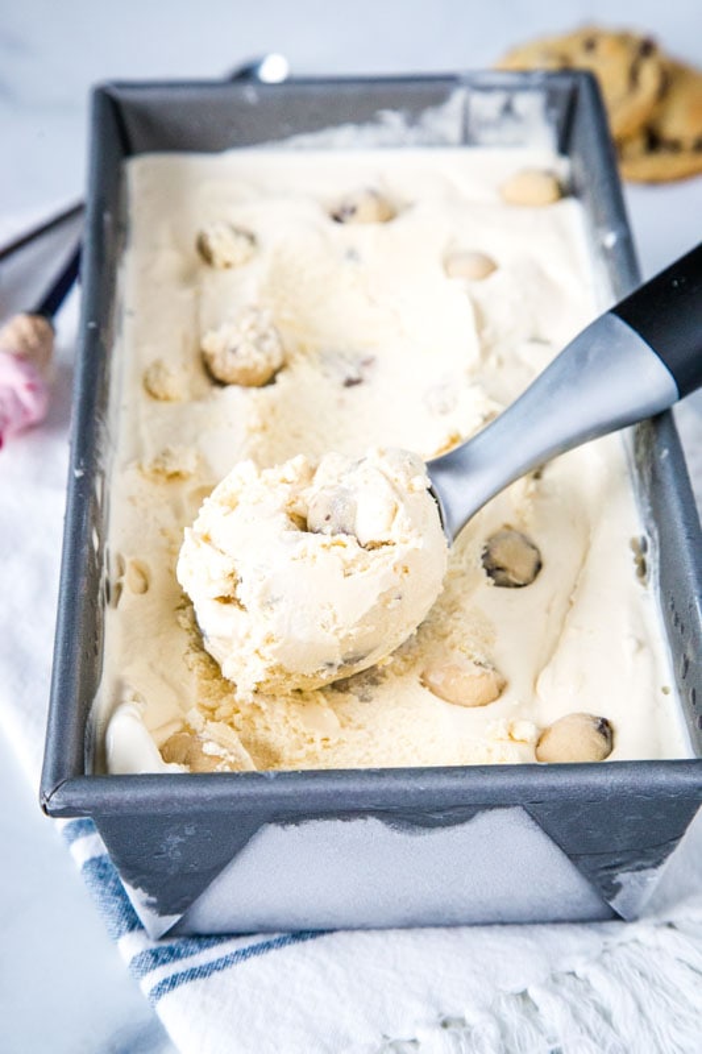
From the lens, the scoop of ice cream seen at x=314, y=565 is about 44.9 cm away.
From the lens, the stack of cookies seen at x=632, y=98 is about 63.7 cm away.
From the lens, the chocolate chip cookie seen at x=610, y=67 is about 63.9 cm away.
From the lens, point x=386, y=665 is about 46.9 cm away.
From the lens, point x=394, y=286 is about 54.4 cm away.
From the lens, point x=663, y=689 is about 46.4 cm away.
